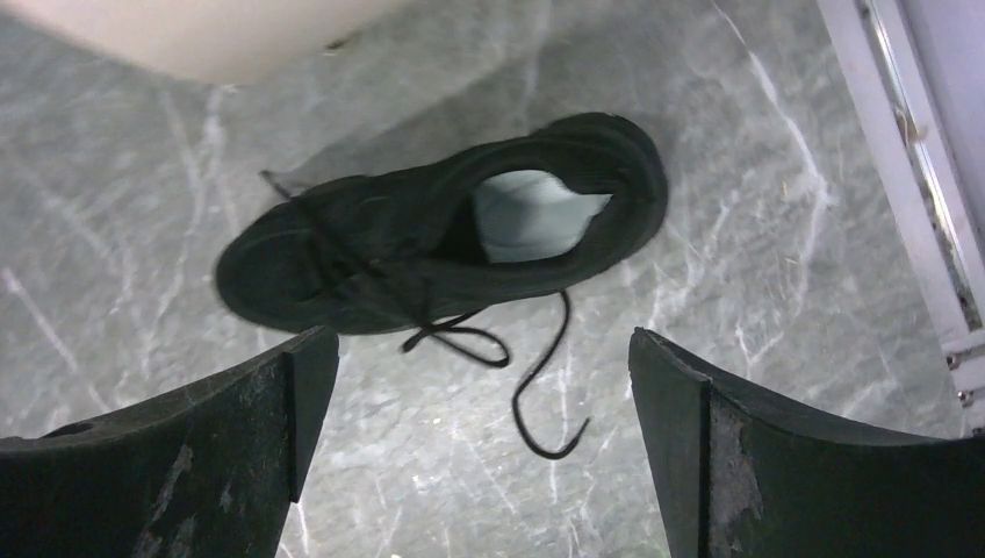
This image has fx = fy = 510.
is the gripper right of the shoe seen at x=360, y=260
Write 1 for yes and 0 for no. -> 1
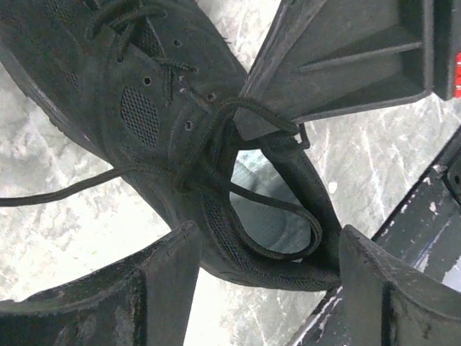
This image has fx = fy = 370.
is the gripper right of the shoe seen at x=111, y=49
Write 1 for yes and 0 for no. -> 1
